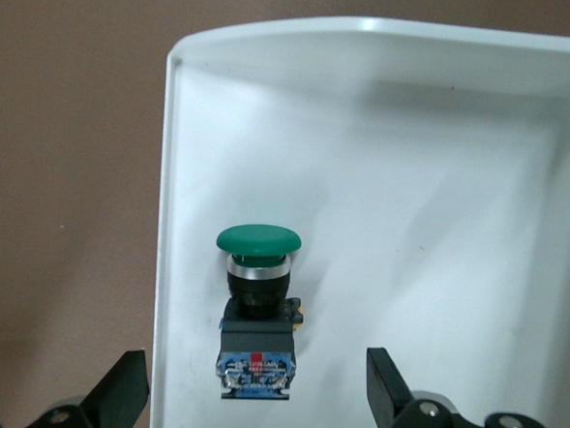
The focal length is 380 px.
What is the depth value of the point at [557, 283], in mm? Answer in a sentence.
The camera is 203 millimetres from the point at [557, 283].
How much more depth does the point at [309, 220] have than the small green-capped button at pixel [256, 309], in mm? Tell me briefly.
by 27 millimetres
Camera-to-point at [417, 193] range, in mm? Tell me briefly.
199 millimetres, roughly.
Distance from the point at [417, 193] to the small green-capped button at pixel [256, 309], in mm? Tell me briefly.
103 millimetres or so.
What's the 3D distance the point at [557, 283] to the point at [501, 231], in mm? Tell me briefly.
Roughly 42 millimetres in a straight line.
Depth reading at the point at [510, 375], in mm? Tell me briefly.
Roughly 215 millimetres from the viewpoint.
